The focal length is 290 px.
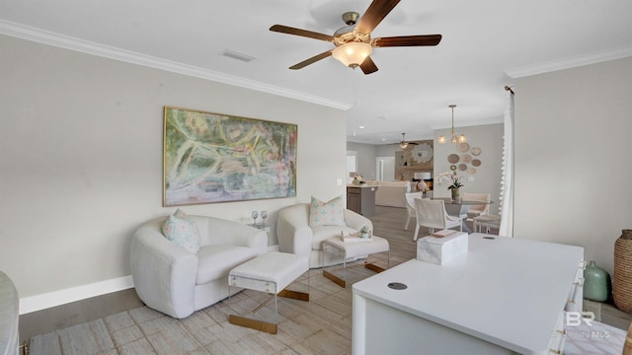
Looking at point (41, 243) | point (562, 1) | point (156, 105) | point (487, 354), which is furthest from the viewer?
point (156, 105)

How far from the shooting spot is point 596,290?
116 inches

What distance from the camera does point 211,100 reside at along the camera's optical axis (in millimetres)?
3797

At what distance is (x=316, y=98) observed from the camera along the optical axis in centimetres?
492

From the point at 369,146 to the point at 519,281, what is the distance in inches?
498

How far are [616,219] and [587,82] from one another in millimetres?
1514

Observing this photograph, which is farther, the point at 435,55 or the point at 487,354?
the point at 435,55

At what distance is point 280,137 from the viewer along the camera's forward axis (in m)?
4.48

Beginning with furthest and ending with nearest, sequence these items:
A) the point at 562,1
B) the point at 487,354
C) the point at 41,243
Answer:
the point at 41,243 → the point at 562,1 → the point at 487,354

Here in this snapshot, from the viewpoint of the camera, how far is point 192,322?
2.53 m

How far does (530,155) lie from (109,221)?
486 centimetres

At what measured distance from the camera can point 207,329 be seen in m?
2.41

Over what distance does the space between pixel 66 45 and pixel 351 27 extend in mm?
2748

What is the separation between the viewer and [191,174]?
11.8 ft

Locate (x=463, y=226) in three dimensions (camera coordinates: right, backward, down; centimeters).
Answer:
(324, -642, 107)

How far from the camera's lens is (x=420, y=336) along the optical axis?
1.12 meters

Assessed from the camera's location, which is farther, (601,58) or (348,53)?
(601,58)

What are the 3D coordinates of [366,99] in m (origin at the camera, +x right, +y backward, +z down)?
(0.90, -5.16, -1.38)

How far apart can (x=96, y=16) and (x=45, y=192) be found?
168 cm

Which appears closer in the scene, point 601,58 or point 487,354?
point 487,354

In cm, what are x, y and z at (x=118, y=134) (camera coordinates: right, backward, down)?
(-211, -312, -46)

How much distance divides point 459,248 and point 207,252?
2308mm

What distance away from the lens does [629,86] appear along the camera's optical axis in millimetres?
3025
